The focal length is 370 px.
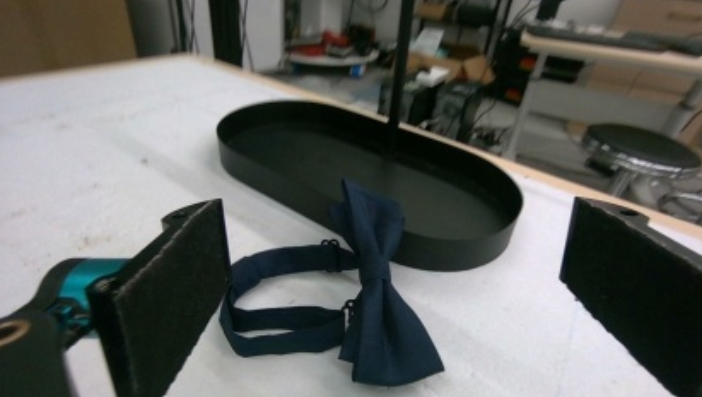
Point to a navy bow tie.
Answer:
(373, 286)

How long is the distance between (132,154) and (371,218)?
0.857 feet

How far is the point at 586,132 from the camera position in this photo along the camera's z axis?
1.192 metres

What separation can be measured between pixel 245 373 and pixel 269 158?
0.746ft

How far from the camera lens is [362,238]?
21.2cm

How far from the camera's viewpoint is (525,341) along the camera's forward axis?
0.706 feet

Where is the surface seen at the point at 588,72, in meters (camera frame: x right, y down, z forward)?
(1.175, -0.622, 1.814)

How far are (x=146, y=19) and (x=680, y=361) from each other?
251.0 centimetres

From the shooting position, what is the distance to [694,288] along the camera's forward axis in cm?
6.2

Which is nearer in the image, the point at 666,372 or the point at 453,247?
the point at 666,372

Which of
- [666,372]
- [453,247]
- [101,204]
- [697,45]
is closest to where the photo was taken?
[666,372]

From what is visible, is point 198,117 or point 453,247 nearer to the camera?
point 453,247

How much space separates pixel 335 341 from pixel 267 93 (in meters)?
0.425

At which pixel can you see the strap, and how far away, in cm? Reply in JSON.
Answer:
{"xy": [274, 310], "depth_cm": 20.1}

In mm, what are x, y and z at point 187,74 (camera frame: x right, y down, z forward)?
(-257, -194, 583)

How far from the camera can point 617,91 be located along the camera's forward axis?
1.764 meters

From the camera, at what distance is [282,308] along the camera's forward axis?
201 mm

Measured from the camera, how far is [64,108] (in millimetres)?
434

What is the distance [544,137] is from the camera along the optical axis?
223.6 centimetres
